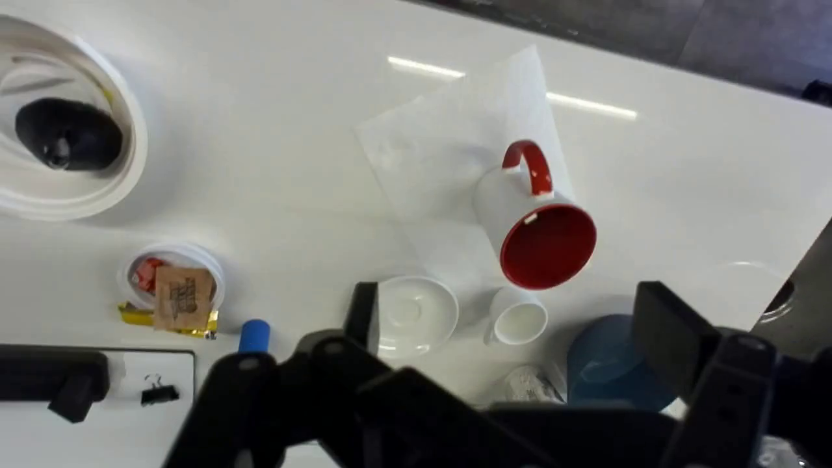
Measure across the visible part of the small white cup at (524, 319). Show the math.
Actual size ≈ 6.8 cm
Opposite edges: (489, 313), (547, 323)
Size in pixels = √((547 - 489)² + (323 - 313)²) = 59 px
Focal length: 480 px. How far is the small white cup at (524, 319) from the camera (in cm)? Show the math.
Distance = focal length × actual size / size in pixels = 480 × 6.8 / 59 = 55.3 cm
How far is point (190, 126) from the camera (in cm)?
40.4
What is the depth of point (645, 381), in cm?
64.5
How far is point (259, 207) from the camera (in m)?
0.452
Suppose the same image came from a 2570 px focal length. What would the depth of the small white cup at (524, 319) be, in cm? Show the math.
Distance = focal length × actual size / size in pixels = 2570 × 6.8 / 59 = 296.2 cm
